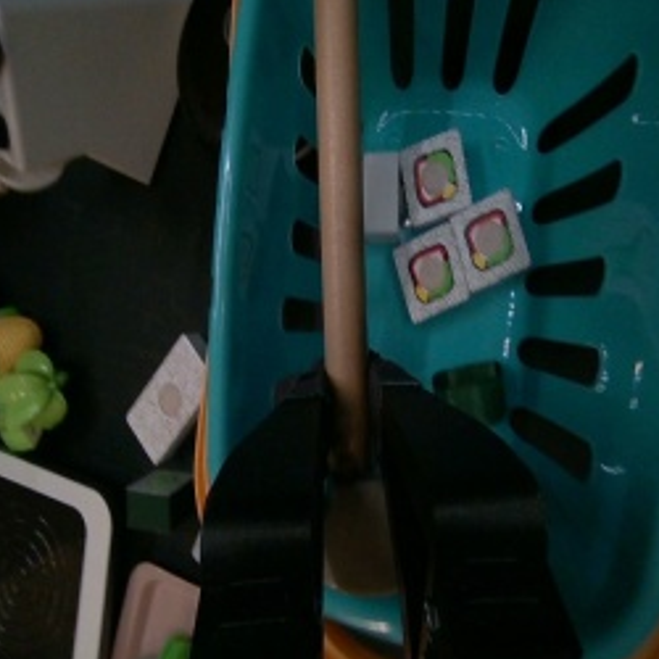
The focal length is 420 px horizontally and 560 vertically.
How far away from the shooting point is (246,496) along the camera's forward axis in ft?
0.243

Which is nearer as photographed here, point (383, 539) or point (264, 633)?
point (264, 633)

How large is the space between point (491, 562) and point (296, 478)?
36 mm

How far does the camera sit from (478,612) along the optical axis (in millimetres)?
66

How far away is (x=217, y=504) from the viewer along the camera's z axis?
7.3 centimetres

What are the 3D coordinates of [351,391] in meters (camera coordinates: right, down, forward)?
(0.007, 0.014, 0.125)

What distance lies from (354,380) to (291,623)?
65 mm

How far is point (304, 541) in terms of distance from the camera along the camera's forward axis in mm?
71

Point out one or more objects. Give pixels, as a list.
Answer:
- hammer (333,204)

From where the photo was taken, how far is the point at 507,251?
0.830 feet

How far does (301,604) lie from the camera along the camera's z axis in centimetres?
6.9

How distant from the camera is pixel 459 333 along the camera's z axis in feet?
0.896

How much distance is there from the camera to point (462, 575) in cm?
7.0

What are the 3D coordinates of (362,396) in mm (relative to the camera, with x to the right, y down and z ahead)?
(10, 15, 126)

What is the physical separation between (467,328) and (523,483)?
0.207 m

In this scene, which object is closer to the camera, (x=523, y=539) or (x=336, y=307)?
(x=523, y=539)

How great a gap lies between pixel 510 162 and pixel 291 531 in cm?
25.4
